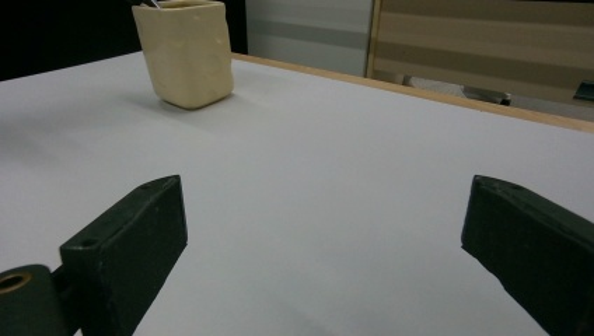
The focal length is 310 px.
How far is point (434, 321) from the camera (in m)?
0.15
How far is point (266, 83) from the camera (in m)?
0.45
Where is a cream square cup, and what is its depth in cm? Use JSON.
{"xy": [182, 30], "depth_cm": 31.0}
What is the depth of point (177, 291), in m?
0.17
